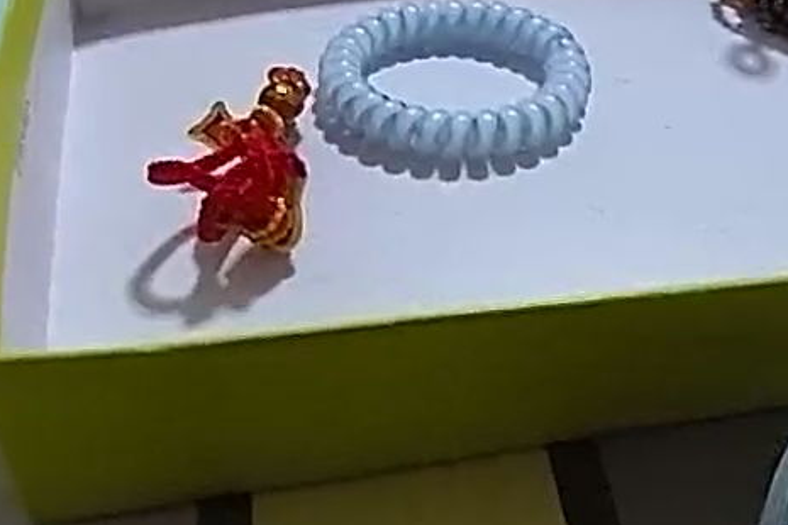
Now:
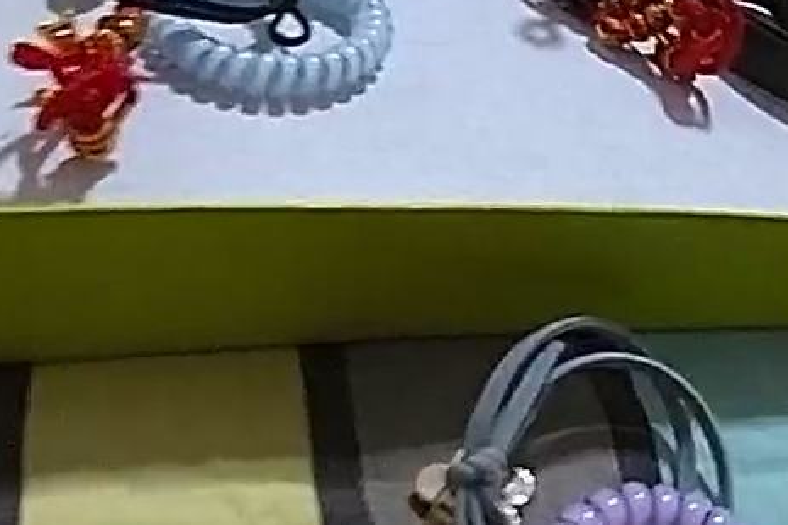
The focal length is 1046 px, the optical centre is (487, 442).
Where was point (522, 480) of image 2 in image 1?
out of view
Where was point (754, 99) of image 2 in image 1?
out of view
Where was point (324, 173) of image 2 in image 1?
[545, 242]
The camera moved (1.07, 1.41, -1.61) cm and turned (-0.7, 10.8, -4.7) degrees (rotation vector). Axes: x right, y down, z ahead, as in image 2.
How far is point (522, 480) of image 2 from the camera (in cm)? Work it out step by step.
Same point in image 1: out of view, so can't triangulate
Depth ~ 16.1 cm
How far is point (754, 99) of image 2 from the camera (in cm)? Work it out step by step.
Same point in image 1: out of view, so can't triangulate
Depth ~ 26.1 cm
